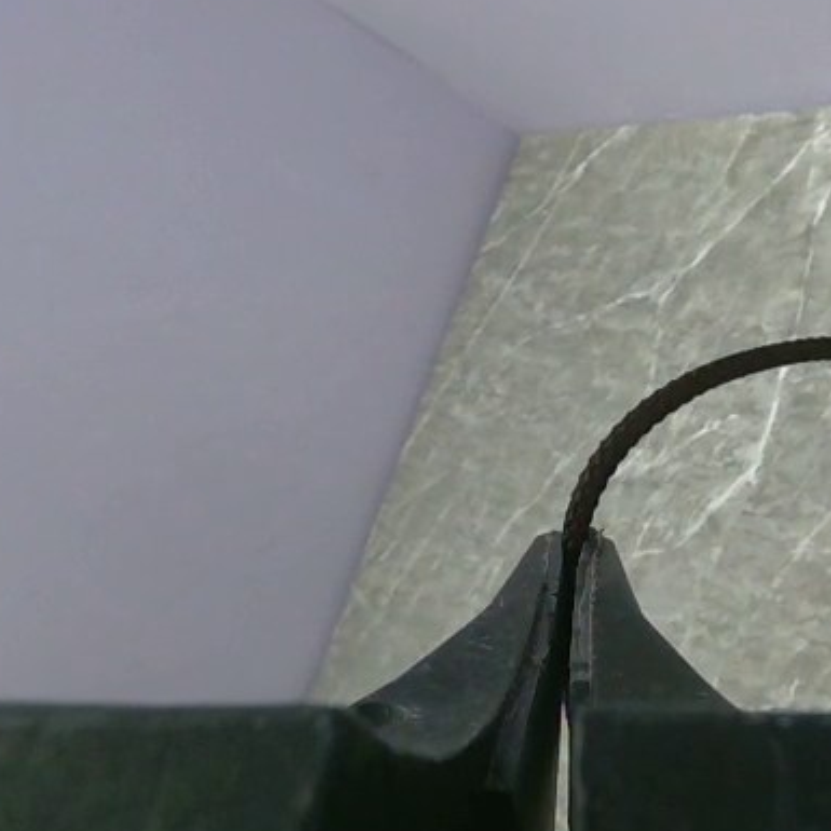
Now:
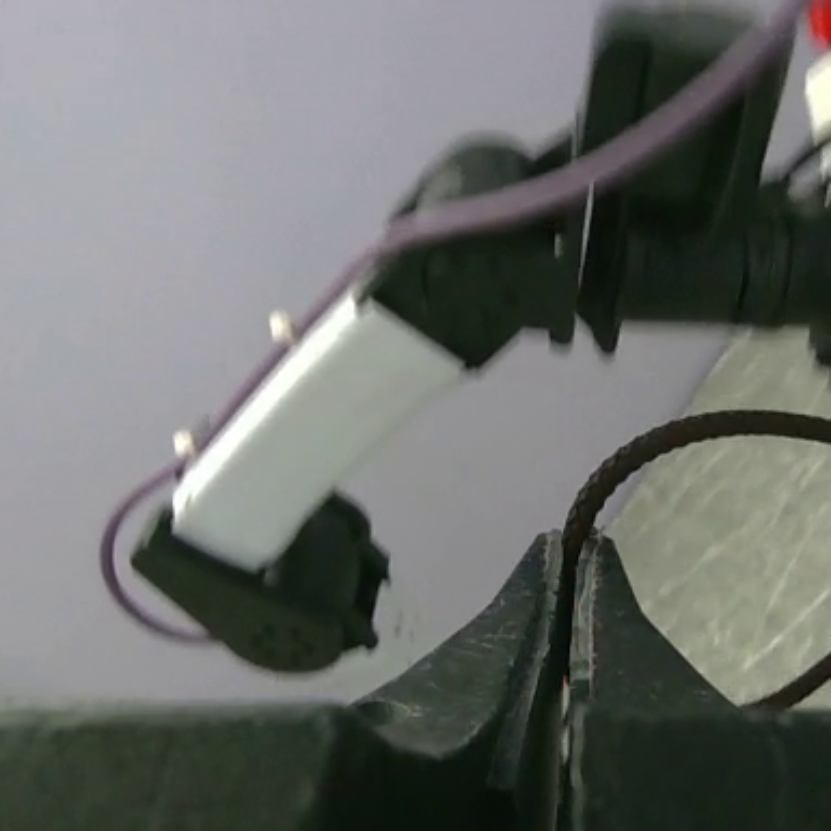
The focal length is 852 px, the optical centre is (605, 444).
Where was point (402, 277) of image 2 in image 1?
moved
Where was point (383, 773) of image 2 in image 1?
on the gripper
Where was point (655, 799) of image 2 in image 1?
on the gripper
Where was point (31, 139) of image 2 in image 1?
out of view
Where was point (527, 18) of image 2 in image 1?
[83, 146]
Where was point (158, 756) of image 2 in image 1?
on the gripper
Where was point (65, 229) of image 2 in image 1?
out of view
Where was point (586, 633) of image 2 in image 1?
on the gripper
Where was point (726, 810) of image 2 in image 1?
on the gripper
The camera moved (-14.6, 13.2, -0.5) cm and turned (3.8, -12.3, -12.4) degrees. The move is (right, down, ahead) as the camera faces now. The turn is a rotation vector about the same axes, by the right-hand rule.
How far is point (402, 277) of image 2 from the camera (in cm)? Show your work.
Match in image 1: it moved, so can't triangulate
Estimated depth ≈ 31.3 cm
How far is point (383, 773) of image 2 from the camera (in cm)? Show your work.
Match in image 1: it moves with the camera, so can't triangulate
Estimated depth ≈ 4.0 cm
